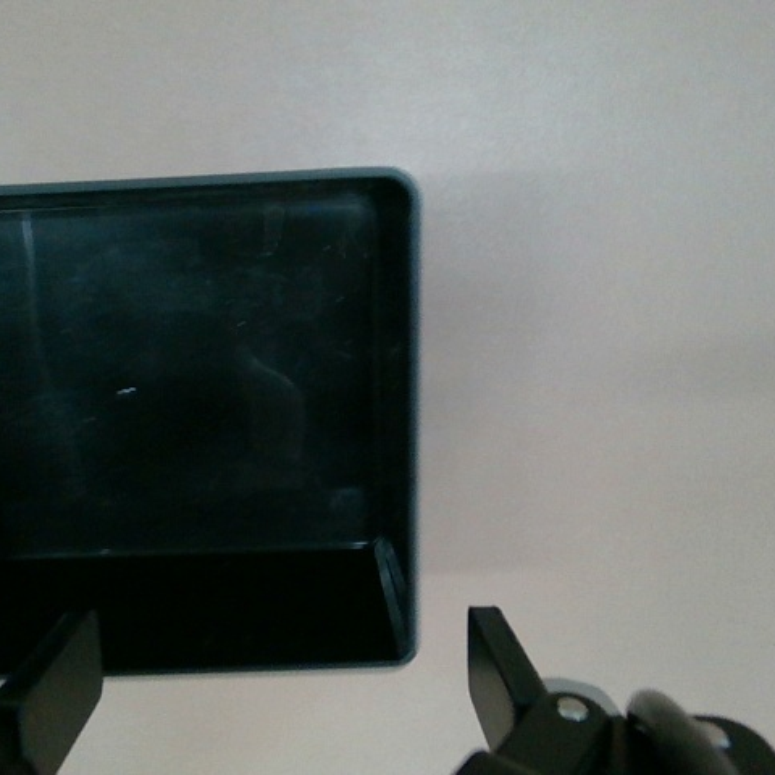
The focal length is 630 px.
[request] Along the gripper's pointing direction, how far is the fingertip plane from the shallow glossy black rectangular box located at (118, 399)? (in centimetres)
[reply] Looks like 22.1cm.
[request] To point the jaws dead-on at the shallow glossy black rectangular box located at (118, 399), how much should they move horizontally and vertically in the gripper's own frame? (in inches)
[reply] You'd move 4.4in left and 1.1in up.
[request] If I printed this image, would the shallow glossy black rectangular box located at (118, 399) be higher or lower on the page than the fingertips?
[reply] The shallow glossy black rectangular box located at (118, 399) is higher in the image.
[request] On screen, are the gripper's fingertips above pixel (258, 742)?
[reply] Yes.
